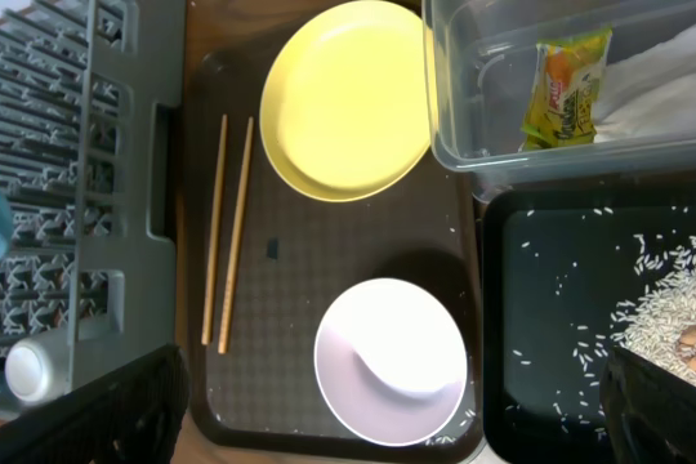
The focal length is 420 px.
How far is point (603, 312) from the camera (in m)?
0.297
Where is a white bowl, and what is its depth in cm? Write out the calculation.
Pixel: (391, 358)
Edges: (315, 362), (465, 362)
Span in pixels = 465 - 315 = 150 px
True span ≈ 12.0 cm
Depth = focal length * true span / span in pixels = 420 * 12.0 / 150 = 33.6 cm
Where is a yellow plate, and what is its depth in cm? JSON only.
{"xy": [343, 121], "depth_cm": 38.9}
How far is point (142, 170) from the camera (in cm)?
43.0
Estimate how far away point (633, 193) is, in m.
0.296
